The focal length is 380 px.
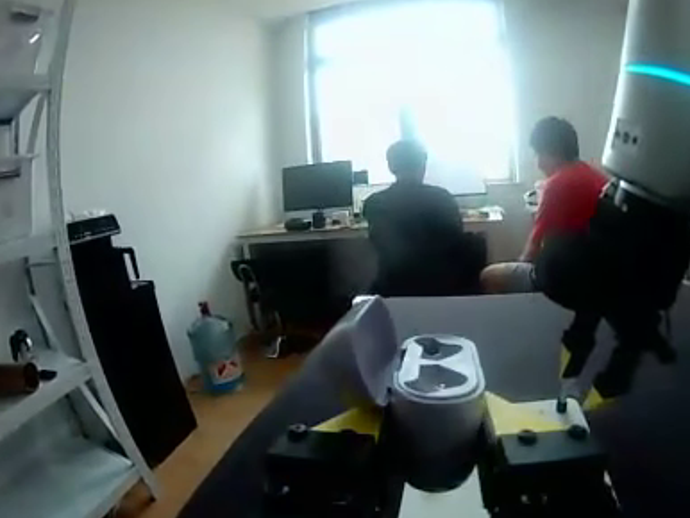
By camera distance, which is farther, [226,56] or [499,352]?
[226,56]

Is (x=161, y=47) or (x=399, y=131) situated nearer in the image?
(x=161, y=47)

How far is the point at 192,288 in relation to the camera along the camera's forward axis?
2172 mm

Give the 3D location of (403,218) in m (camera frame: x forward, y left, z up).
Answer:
(1.655, -0.256, 0.179)

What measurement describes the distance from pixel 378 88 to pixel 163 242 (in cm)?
191.0

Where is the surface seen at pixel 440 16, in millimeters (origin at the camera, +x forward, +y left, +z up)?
(2393, -628, 1867)

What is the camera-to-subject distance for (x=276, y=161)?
303.8cm

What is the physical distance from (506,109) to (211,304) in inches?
96.53

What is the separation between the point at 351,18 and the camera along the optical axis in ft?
8.636

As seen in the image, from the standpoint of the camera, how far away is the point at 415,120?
2676mm

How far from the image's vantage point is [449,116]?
2.577m

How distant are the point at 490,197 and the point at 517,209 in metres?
0.222

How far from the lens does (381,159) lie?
9.328ft

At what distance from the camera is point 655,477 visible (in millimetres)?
174

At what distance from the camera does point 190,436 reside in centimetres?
152.3

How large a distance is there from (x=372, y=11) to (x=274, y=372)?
8.906 feet

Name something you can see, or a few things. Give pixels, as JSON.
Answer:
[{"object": "lid", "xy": [367, 349]}, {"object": "case", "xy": [440, 384]}]

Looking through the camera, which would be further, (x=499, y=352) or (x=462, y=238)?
(x=462, y=238)
